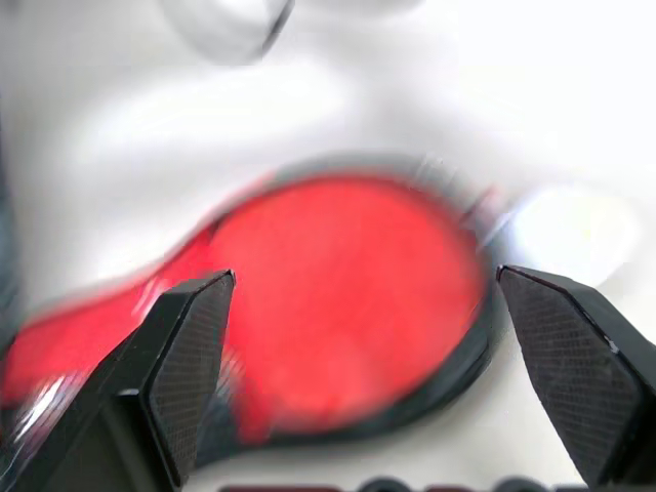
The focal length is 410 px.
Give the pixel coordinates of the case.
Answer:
(350, 296)

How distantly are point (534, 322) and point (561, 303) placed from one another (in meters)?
0.012

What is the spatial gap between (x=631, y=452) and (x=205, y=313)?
0.076 meters

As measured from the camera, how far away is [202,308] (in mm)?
81

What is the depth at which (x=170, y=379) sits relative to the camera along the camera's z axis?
0.212 feet

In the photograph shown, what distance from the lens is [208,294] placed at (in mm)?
85

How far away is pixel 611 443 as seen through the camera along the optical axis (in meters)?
0.063

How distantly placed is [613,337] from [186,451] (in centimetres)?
7.5

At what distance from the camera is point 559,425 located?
0.077 meters

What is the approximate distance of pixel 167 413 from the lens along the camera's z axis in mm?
63

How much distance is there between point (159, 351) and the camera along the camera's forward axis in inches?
2.52

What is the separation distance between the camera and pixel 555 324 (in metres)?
0.079

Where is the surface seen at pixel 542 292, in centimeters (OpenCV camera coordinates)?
(4.6, 1.0, 8.4)

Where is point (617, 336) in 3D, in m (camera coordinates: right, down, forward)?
(0.048, 0.015, 0.065)
